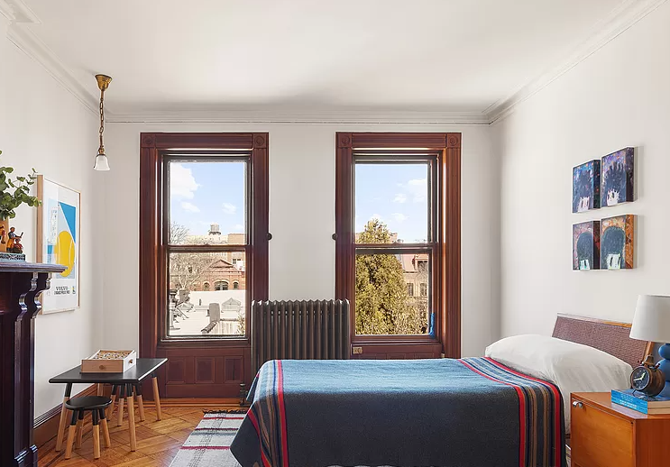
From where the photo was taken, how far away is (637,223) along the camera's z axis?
3.20 m

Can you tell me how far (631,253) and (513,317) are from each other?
1730 mm

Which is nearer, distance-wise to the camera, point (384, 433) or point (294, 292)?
point (384, 433)

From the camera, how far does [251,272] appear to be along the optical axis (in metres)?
5.02

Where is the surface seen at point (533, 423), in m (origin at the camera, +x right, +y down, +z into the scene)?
(1.03, 1.00, 2.77)

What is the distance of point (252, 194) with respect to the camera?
5060 millimetres

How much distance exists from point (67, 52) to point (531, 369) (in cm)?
375

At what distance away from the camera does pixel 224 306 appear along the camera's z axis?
501 centimetres

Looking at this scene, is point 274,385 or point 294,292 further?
point 294,292

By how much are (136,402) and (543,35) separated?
169 inches

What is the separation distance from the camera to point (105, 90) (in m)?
4.39

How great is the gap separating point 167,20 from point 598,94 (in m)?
2.81

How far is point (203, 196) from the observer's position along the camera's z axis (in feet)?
16.6

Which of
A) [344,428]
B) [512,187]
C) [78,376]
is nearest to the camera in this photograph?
[344,428]

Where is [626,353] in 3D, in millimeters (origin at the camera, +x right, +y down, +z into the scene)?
(1659, 701, 3098)

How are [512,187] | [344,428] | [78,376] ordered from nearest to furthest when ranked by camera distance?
[344,428]
[78,376]
[512,187]

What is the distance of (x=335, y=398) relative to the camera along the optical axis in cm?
271

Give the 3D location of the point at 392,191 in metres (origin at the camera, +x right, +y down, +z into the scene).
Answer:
(0.56, -0.41, 5.30)

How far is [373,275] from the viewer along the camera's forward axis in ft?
17.0

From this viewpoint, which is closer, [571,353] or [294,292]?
[571,353]

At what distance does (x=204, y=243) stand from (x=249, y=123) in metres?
1.26

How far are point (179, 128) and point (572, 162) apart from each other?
3.41m

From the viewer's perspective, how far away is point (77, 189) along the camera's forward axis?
4233 millimetres
